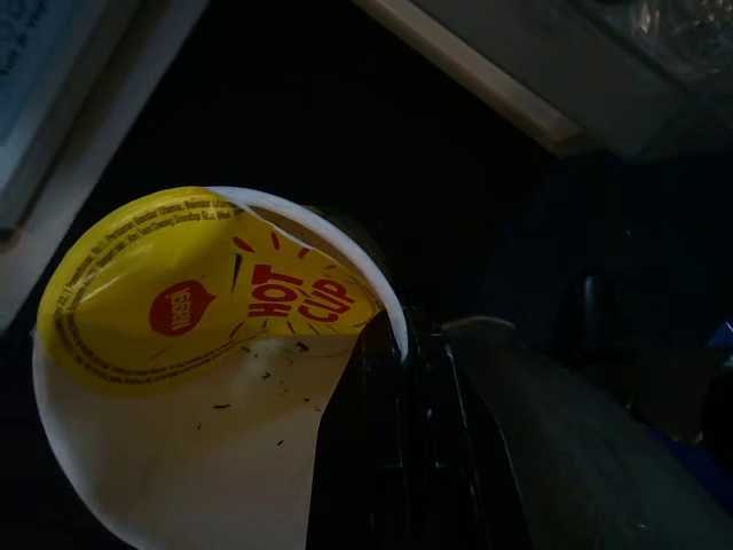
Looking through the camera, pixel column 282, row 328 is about 15 centimeters away.
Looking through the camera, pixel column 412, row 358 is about 8 centimeters away.
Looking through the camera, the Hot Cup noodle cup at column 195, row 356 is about 13 centimeters away.
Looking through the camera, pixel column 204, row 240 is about 10 centimeters away.
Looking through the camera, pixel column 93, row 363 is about 10 centimeters away.
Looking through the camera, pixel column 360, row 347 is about 9 centimeters away.
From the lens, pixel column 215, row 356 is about 14 centimeters away.
